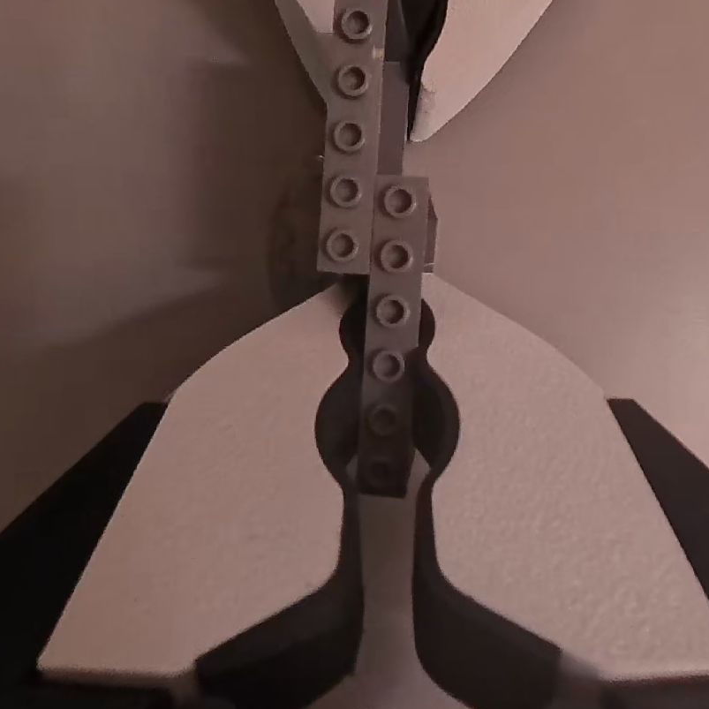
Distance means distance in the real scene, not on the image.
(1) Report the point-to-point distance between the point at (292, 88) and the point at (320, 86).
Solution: 1.7 centimetres
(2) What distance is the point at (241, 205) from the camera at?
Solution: 17.3 centimetres
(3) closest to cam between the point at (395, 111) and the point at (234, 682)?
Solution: the point at (234, 682)
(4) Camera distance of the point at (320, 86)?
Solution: 15.6 centimetres
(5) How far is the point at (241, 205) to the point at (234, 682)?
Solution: 12.6 centimetres
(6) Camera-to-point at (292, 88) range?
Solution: 17.1 centimetres
